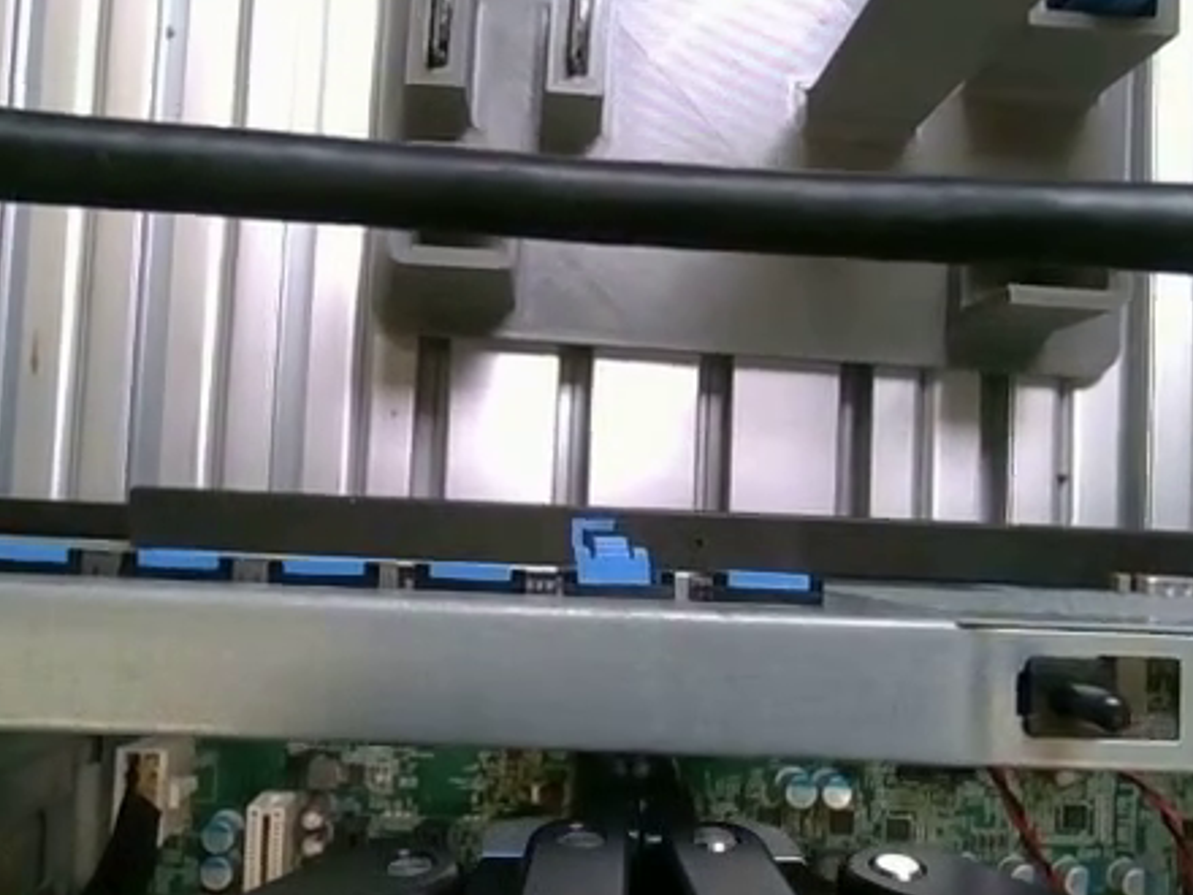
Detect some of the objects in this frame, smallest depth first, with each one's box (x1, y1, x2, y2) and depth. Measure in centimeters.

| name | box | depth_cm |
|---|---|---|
| blue plastic clip | [426, 561, 515, 586] | 14.4 |
| blue plastic clip | [136, 548, 222, 575] | 14.5 |
| blue plastic clip | [279, 556, 369, 580] | 14.6 |
| blue plastic clip | [572, 518, 653, 589] | 15.6 |
| white plastic part | [111, 735, 198, 843] | 25.0 |
| white plastic part | [241, 792, 304, 890] | 26.0 |

